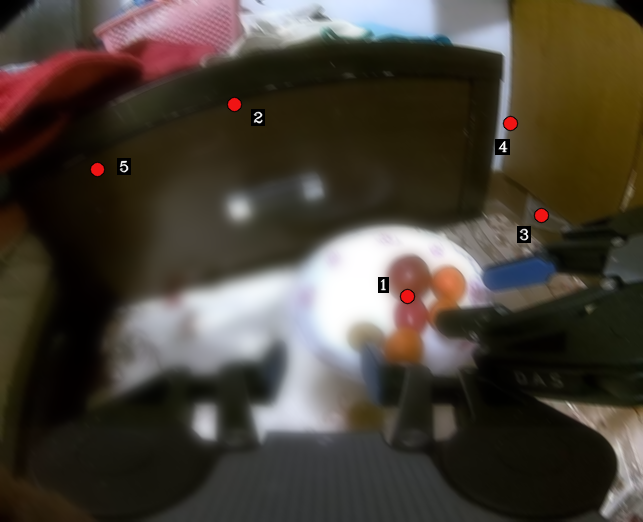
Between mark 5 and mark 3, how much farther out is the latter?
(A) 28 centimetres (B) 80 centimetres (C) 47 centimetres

(C)

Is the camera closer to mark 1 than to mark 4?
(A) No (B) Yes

(B)

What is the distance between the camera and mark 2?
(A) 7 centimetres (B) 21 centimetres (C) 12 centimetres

(B)

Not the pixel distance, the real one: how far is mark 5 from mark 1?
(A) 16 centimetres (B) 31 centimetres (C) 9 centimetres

(B)

